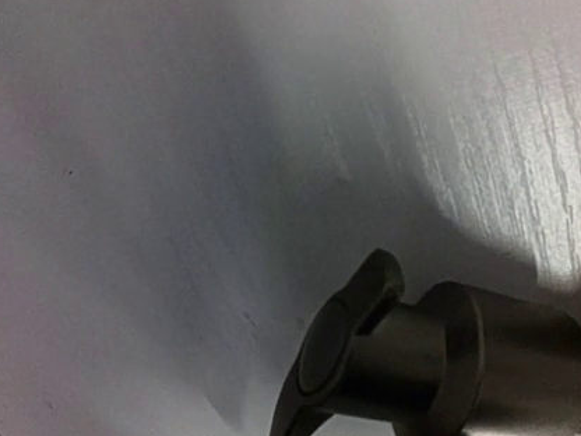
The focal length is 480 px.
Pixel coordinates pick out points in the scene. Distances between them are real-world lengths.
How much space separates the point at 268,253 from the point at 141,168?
3.0 centimetres

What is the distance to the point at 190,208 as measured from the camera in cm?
9.1

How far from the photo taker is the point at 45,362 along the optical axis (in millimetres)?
123

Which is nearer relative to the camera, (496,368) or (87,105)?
(496,368)

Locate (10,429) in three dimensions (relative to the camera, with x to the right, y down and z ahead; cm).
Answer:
(-11.0, 8.0, 15.0)

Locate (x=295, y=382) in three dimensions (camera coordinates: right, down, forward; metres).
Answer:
(0.000, 0.027, 0.074)

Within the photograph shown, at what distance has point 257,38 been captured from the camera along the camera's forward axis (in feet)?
0.246

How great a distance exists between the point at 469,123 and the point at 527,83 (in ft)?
0.039

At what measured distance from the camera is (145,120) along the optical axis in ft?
0.279

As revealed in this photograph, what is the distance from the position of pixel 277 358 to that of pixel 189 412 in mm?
35

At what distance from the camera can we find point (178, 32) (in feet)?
0.252

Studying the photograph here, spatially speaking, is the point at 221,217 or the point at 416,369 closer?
the point at 416,369

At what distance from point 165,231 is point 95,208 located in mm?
17

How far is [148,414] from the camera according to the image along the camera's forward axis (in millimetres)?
123

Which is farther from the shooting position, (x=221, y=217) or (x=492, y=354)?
(x=221, y=217)

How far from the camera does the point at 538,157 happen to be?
73 mm

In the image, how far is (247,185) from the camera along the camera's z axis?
0.284 feet

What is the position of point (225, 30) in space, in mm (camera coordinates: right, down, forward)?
(-11, -31, 75)

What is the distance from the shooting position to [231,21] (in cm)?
7.4

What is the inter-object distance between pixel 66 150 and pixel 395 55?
0.067 metres

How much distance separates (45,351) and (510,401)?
0.392ft
